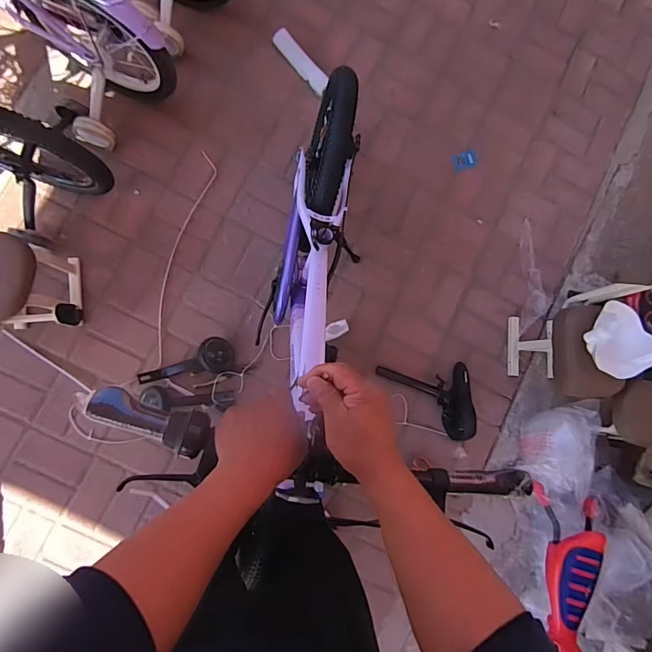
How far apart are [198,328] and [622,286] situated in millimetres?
1167

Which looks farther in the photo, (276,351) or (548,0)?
(548,0)

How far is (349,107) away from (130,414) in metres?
0.786

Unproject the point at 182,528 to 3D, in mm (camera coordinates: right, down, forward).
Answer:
(-121, 170, 355)

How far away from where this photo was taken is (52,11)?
104.1 centimetres

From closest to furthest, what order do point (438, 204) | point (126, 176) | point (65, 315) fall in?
point (65, 315) → point (126, 176) → point (438, 204)

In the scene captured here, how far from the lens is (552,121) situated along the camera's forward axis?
148.3 cm

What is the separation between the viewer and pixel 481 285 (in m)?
1.421

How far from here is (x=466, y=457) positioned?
53.40 inches

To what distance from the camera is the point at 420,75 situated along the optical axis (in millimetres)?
1429

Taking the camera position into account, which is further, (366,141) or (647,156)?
(647,156)

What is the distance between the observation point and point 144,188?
1272 mm

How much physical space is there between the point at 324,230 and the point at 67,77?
1.018m

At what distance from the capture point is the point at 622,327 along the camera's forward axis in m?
1.105

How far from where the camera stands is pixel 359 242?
1363mm

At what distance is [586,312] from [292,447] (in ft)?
3.208

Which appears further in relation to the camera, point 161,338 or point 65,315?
point 161,338

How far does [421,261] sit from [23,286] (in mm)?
1118

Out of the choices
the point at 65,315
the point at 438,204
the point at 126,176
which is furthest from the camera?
the point at 438,204

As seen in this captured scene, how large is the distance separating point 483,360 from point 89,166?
1.279 metres

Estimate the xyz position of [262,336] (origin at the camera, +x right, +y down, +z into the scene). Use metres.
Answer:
(-0.197, 0.032, 1.318)

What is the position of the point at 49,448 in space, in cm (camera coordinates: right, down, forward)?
(-80.6, 35.7, 122.7)

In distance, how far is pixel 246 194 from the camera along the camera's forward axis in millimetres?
1333
